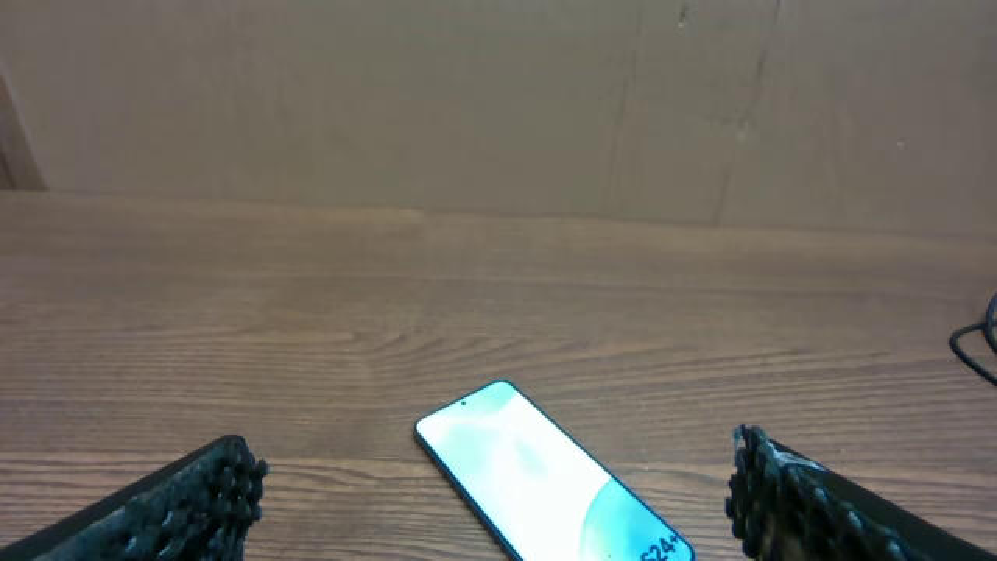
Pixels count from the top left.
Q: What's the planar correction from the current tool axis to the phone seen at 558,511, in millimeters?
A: right 31, down 152
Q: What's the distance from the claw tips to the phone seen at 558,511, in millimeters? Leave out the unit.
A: 193
